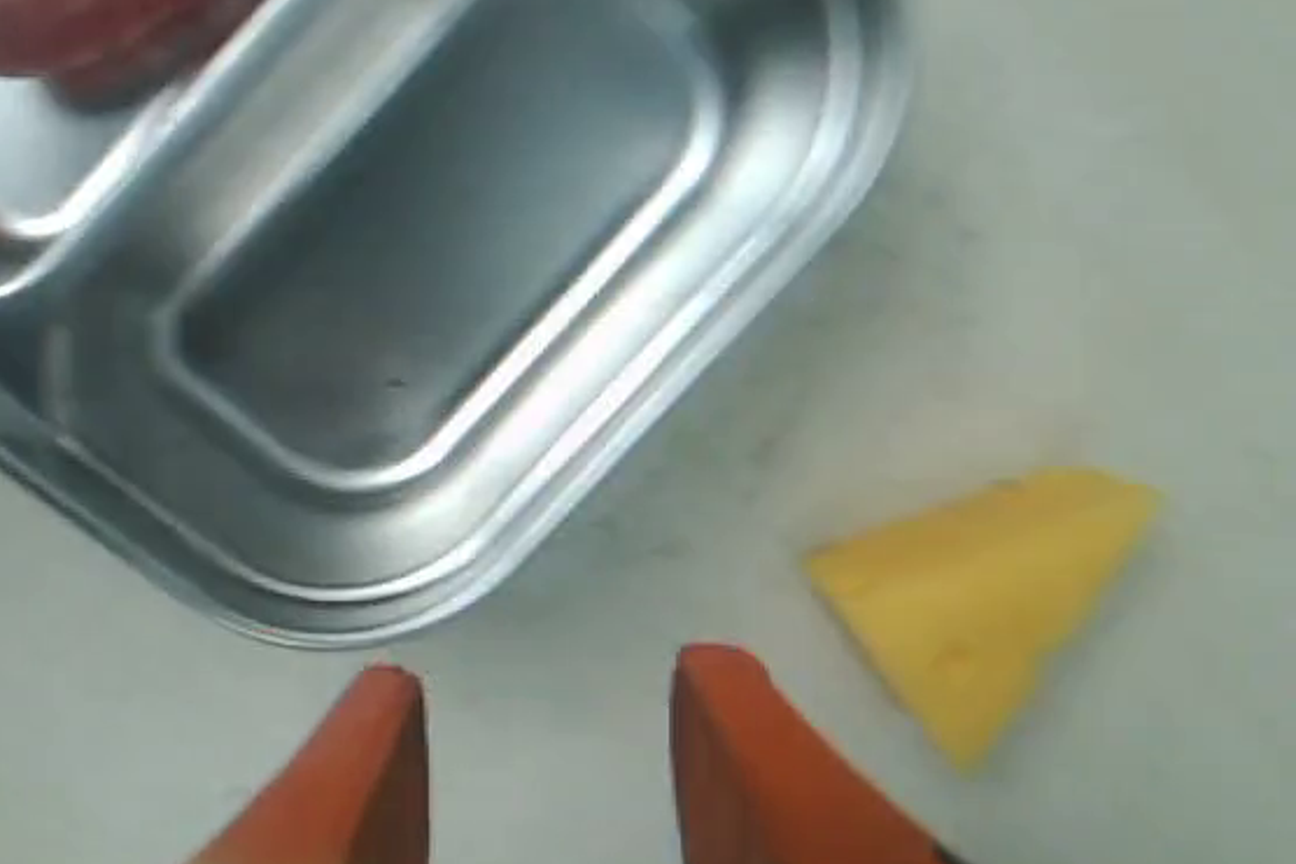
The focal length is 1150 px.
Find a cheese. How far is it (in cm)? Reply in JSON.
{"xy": [956, 595], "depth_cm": 24.2}
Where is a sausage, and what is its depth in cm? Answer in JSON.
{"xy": [54, 1], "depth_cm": 19.8}
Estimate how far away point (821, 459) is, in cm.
26.1
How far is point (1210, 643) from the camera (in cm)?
28.1
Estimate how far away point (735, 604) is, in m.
0.265
